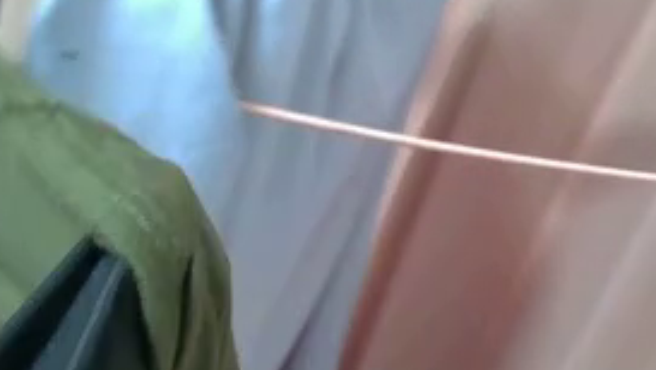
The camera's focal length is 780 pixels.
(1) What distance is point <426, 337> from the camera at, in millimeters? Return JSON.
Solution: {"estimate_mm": 645}
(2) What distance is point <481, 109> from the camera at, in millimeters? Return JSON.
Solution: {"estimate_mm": 582}
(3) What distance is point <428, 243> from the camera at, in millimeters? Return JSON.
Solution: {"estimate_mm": 628}
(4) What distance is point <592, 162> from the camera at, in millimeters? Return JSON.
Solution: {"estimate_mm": 543}
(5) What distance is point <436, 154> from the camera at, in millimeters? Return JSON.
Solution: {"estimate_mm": 613}
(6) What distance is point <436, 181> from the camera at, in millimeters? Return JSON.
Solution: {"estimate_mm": 615}
